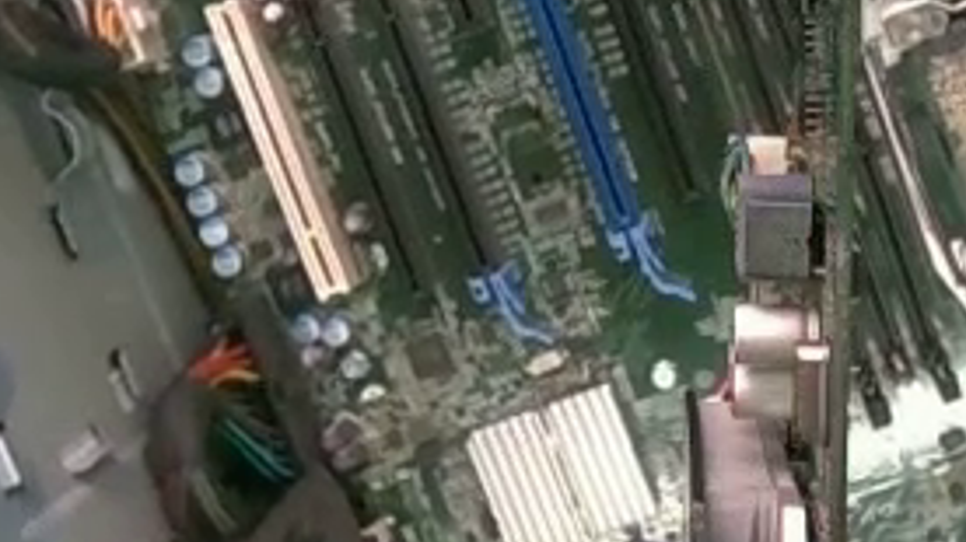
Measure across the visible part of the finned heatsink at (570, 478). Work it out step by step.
Actual size ≈ 4.4 cm
Endpoints: (492, 508), (636, 454)
Size in pixels = √((636 - 492)² + (508 - 454)²) = 154 px
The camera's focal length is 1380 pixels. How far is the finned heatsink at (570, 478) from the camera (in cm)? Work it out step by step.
Distance from the camera = focal length · actual size / size in pixels = 1380 · 4.4 / 154 = 39.4 cm
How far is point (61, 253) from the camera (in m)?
0.33
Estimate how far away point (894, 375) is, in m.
0.39
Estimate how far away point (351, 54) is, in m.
0.38
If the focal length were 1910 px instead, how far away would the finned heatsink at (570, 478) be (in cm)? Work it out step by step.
Distance from the camera = focal length · actual size / size in pixels = 1910 · 4.4 / 154 = 54.6 cm
